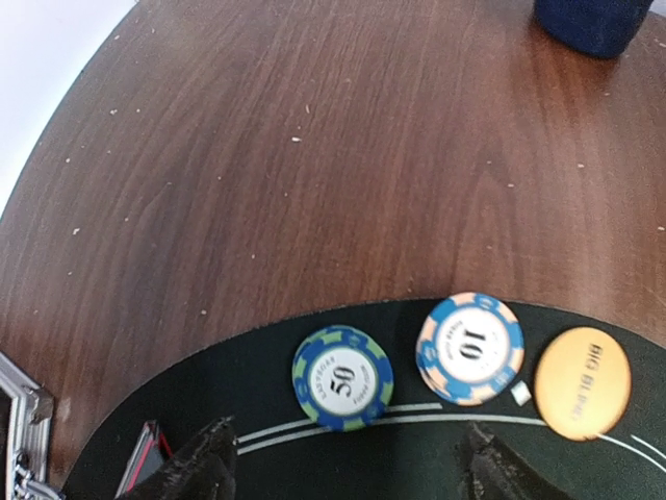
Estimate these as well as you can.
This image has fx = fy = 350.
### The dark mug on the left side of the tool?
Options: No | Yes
No

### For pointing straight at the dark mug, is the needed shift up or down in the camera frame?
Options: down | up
up

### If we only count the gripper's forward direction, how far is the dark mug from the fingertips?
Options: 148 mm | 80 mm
148 mm

